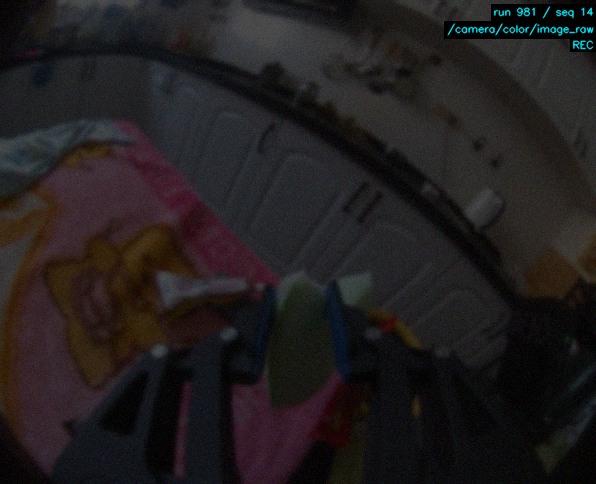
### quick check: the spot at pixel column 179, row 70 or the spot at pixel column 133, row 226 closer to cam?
The spot at pixel column 133, row 226.

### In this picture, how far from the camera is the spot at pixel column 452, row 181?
Approximately 1014 millimeters.

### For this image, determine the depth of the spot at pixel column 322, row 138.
Approximately 718 millimeters.

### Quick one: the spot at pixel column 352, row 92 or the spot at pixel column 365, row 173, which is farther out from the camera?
The spot at pixel column 352, row 92.

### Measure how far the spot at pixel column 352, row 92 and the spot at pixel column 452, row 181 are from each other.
Approximately 738 millimeters.

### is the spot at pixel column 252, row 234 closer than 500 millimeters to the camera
No.

